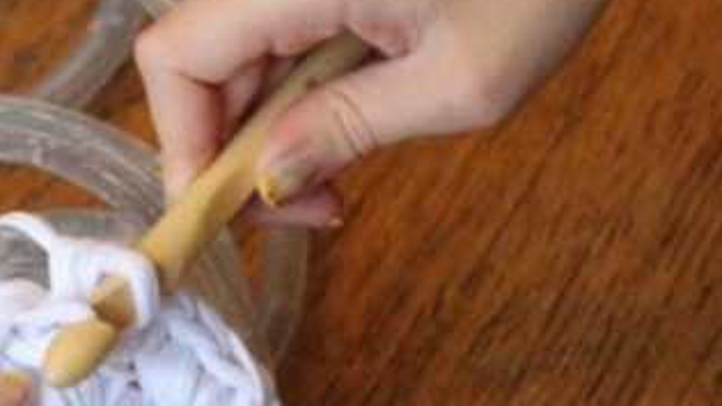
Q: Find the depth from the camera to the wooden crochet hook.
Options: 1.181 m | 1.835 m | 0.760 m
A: 0.760 m
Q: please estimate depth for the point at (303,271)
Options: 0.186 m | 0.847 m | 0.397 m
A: 0.847 m
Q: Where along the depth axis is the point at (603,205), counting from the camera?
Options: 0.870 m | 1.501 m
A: 0.870 m
